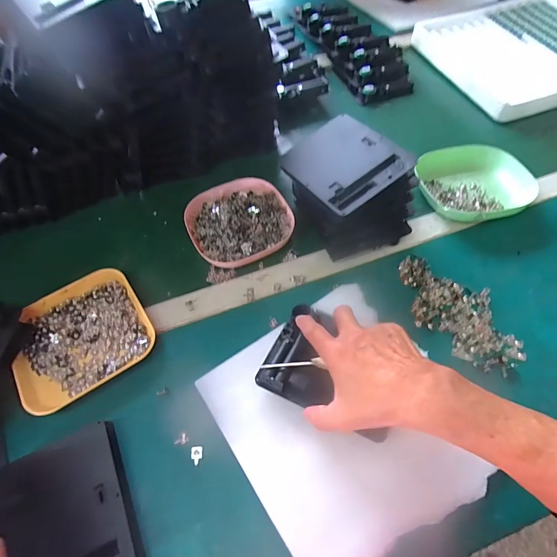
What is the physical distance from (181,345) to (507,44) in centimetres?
80.0

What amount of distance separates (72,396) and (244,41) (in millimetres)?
464

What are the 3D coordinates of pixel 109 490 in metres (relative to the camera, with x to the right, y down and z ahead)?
(-0.152, 0.191, 0.340)

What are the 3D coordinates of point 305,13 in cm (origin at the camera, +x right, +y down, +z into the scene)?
(5.4, -52.8, 75.2)

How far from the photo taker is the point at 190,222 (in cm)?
51.2

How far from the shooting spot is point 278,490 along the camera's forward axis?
34.5 cm

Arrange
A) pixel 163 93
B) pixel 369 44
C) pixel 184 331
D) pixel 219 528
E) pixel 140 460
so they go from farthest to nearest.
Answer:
1. pixel 369 44
2. pixel 163 93
3. pixel 184 331
4. pixel 140 460
5. pixel 219 528

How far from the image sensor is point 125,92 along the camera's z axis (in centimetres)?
47.0

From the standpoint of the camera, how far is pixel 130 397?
0.40 meters

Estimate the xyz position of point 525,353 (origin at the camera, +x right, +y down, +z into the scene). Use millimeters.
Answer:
(269, 82, 412)

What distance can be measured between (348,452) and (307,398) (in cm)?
6.3

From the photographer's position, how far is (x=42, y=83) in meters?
0.42

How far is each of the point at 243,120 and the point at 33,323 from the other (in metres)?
0.39

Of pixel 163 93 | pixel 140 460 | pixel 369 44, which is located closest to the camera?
pixel 140 460

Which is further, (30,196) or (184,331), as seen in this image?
(30,196)

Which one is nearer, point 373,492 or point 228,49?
point 373,492

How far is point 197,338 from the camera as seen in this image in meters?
0.43

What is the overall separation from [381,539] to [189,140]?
1.730 feet

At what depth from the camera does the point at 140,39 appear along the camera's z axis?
17.43 inches

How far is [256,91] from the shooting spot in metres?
0.54

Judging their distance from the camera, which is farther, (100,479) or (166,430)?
(166,430)

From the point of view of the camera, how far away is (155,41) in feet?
1.47

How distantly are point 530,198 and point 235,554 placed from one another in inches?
20.92
